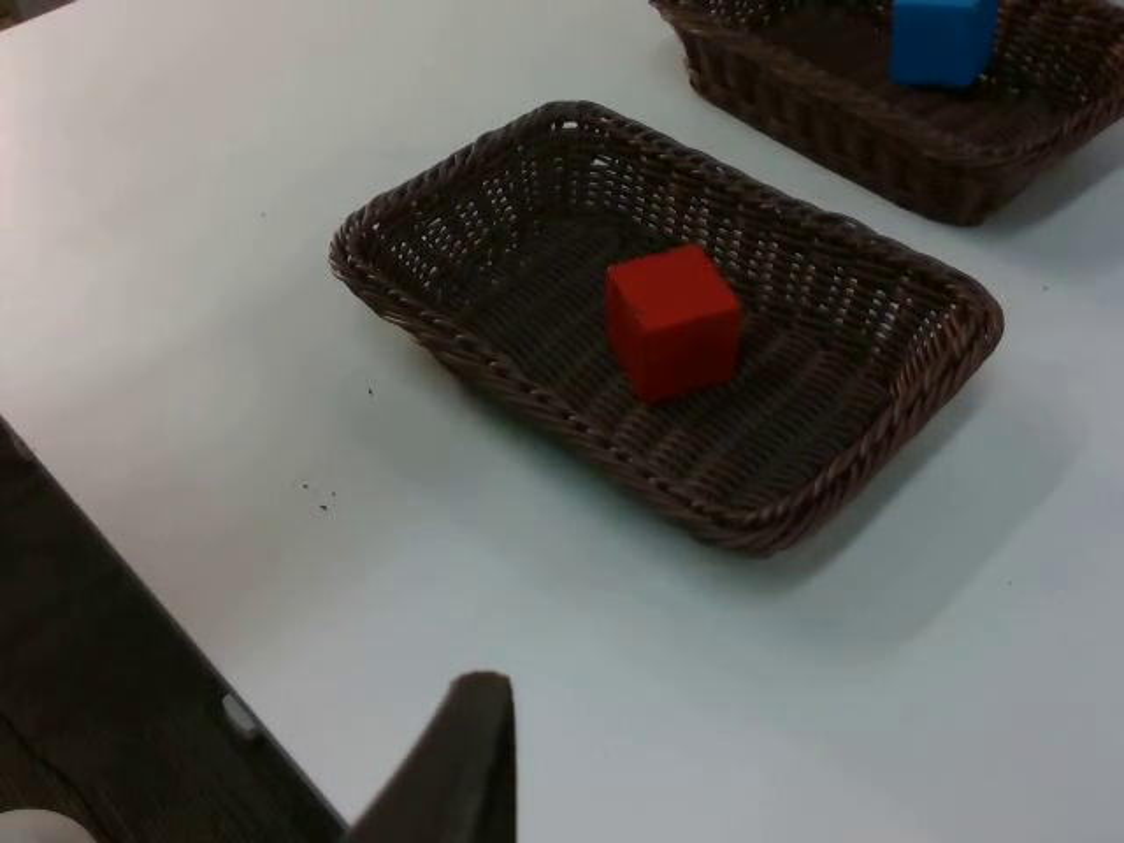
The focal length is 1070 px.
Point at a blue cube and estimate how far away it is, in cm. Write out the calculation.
Pixel: (942, 39)
Endpoints: (893, 43), (993, 43)
Size in the image = 993 - 893 = 100 px
True size ≈ 5.9 cm
Distance from the camera = focal length × true size / size in the image = 1070 × 5.9 / 100 = 63.1 cm
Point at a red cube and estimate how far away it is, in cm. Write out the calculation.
Pixel: (673, 308)
Endpoints: (655, 255), (693, 390)
Size in the image = √((693 - 655)² + (390 - 255)²) = 140 px
True size ≈ 6.8 cm
Distance from the camera = focal length × true size / size in the image = 1070 × 6.8 / 140 = 52.0 cm
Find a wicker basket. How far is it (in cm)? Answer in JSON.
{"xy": [485, 255], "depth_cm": 60.0}
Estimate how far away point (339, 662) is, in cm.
45.2
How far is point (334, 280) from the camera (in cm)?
62.2
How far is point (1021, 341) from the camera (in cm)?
56.0
